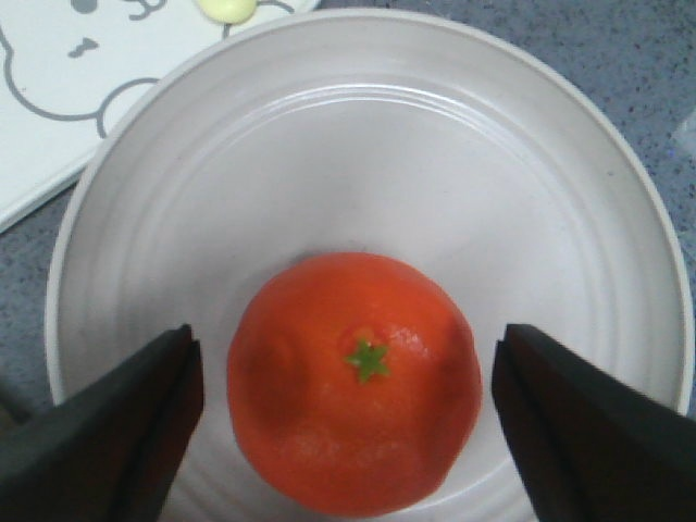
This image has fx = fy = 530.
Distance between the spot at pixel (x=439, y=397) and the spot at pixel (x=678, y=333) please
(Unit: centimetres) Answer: 9.2 centimetres
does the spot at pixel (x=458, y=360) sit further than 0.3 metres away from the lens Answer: no
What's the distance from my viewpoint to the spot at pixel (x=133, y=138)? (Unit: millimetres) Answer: 165 millimetres
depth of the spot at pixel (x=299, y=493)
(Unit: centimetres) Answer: 12.6 centimetres
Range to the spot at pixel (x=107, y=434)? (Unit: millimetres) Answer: 76 millimetres
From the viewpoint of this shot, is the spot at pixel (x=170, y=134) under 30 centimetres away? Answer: yes
